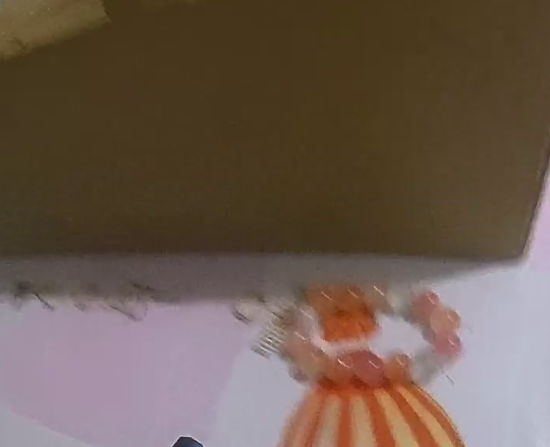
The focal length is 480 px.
When pixel (427, 420) and pixel (273, 185) are compared by distance to the camera, the closer is pixel (427, 420).
Pixel (245, 60) has a depth from the camera of 13 cm.
Between pixel (374, 358) and pixel (387, 52), the more distant from the lens is pixel (374, 358).
Relative to the camera, pixel (115, 271) sits at a depth of 22 cm.
Pixel (125, 26) has a depth from the camera of 13 cm.
